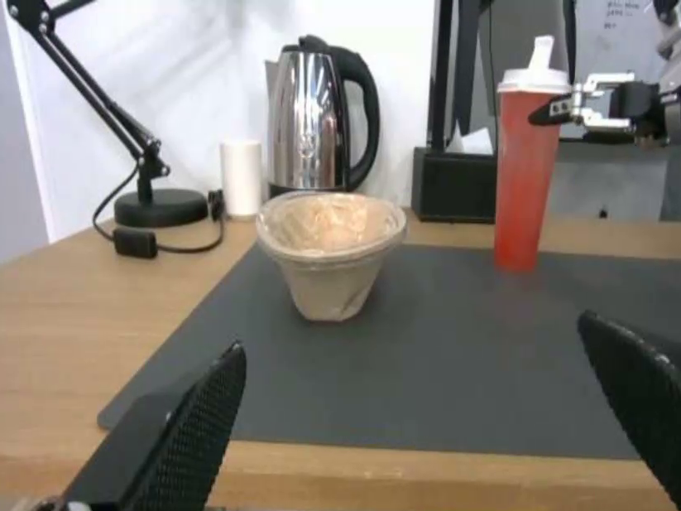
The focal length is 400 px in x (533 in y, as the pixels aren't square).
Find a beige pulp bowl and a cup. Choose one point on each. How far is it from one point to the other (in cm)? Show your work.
Beige pulp bowl: at (325, 237), depth ≈ 49.0 cm
Cup: at (526, 147), depth ≈ 48.8 cm
Offset across the image ≈ 25.8 cm
Depth offset = 49.0 − 48.8 = 0.2 cm
Distance = √(offset across the image² + depth offset²) = √(25.8² + 0.2²) = 25.8 cm
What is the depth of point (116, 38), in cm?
80.3
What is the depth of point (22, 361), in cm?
31.3
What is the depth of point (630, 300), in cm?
47.0
